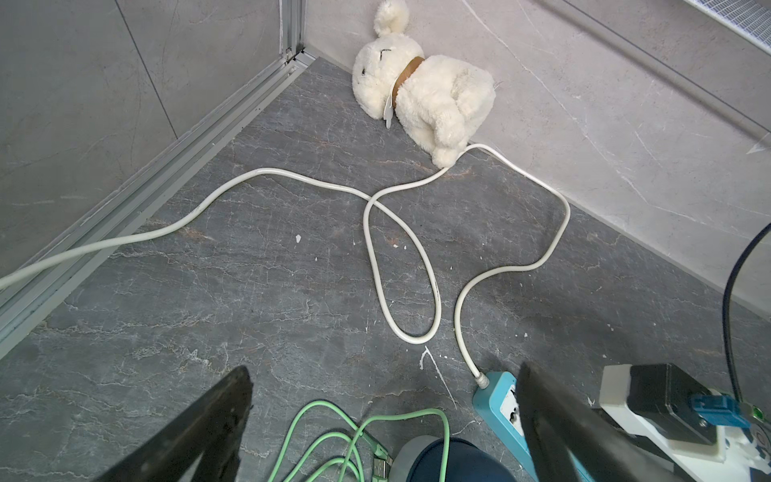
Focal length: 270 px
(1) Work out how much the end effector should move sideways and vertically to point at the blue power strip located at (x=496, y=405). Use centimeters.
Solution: Right: 12.1 cm / down: 20.2 cm.
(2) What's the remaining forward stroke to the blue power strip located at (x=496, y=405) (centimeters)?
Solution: Around 11.7 cm.
